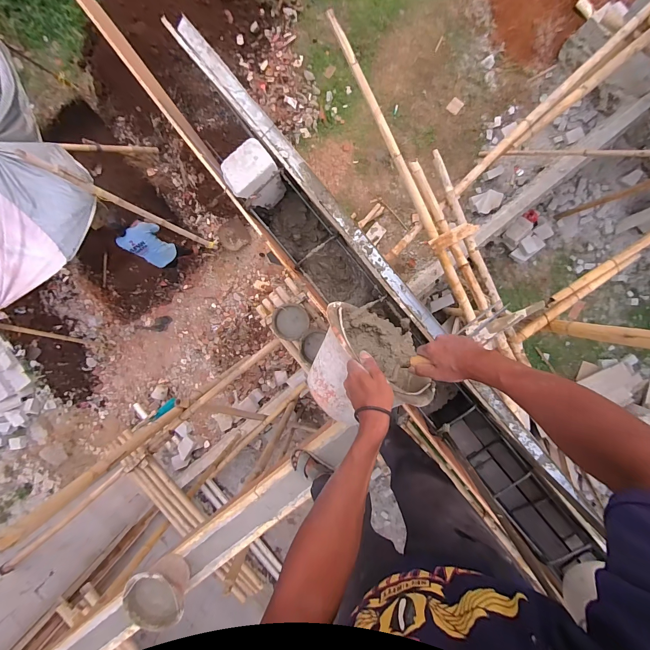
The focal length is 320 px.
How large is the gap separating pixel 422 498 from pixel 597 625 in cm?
58.1

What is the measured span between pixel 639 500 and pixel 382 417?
256mm

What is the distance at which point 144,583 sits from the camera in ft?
4.381

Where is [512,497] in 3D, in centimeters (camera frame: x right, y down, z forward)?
(56.9, 52.4, 95.4)

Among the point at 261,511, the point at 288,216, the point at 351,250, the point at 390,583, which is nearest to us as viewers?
the point at 390,583

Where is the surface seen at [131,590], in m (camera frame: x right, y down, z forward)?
(-0.824, 1.133, 1.343)

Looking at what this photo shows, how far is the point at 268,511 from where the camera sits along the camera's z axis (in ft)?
4.554

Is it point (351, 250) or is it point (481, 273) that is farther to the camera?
point (481, 273)

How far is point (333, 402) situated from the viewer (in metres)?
0.607

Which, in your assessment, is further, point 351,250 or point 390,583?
point 351,250

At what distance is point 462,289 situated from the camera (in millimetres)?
2204

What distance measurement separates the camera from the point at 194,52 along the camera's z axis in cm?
70.8

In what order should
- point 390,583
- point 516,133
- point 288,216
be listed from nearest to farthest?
point 390,583 → point 288,216 → point 516,133

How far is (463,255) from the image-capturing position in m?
2.184

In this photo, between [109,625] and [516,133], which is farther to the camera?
[516,133]

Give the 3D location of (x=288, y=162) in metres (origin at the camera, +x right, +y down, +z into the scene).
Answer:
(-0.082, -0.366, 0.712)

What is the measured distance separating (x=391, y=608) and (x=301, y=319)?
195.1 centimetres

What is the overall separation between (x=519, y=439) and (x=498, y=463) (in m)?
0.264

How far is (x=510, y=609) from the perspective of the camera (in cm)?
25.4

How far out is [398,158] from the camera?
2.141 m

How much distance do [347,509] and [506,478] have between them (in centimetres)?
75.8

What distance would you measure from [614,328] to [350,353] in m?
1.994

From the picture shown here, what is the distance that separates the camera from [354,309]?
2.297 ft
